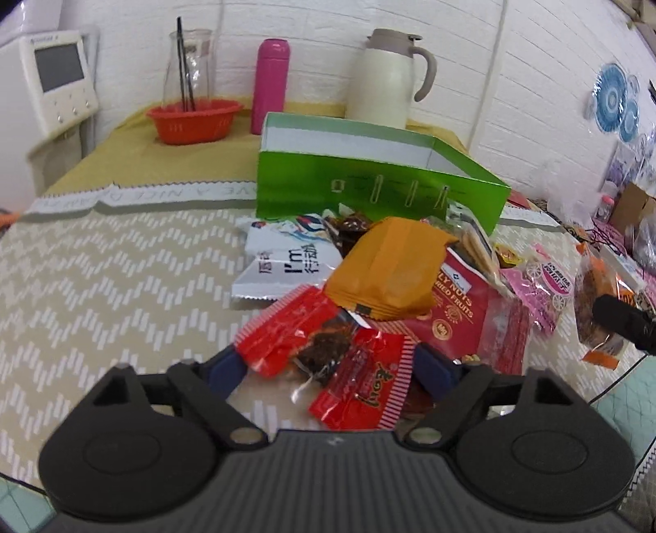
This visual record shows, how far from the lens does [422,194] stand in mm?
295

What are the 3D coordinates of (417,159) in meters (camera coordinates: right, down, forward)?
(0.136, -0.194, 0.487)

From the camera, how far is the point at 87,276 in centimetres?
18.4

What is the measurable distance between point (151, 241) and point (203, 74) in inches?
15.42

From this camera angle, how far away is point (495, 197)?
312mm

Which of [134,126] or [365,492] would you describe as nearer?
[365,492]

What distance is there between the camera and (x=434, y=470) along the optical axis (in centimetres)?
4.8

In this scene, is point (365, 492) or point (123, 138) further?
point (123, 138)

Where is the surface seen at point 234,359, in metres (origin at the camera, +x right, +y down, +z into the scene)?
(-0.046, 0.039, 0.128)

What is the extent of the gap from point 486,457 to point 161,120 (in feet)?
1.875

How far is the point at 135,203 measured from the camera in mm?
279

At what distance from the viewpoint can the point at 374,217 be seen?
0.999 feet

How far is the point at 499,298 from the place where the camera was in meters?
0.201

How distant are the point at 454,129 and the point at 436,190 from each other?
564 millimetres

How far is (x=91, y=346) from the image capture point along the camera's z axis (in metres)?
0.142

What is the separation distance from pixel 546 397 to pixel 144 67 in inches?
30.68

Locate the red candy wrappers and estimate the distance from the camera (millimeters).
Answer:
(328, 352), 143 millimeters

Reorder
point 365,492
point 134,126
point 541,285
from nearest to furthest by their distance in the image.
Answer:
point 365,492 < point 541,285 < point 134,126
